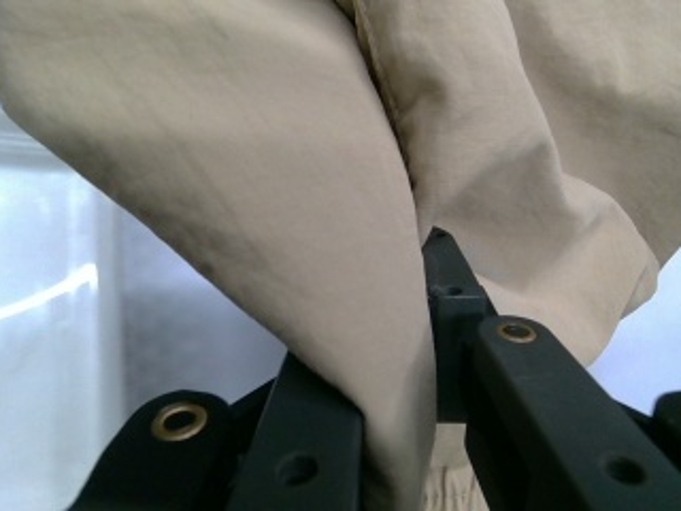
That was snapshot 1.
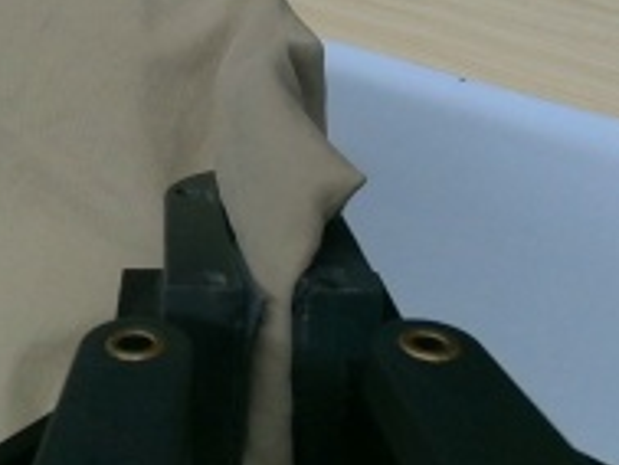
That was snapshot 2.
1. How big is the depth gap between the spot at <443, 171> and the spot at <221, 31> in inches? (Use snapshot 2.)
8.7 inches more distance.
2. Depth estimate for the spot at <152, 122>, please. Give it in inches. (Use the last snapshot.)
Looks like 6.2 inches.
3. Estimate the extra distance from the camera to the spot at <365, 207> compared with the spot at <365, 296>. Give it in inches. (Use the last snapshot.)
Around 11.0 inches, I think.
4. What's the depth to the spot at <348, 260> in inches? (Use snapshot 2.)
Maybe 3.5 inches.
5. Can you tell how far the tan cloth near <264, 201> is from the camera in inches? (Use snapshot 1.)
Maybe 2.7 inches.
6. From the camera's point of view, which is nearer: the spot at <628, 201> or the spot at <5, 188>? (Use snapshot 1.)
Going with the spot at <628, 201>.
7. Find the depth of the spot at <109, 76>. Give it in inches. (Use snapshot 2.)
Roughly 6.3 inches from the viewpoint.
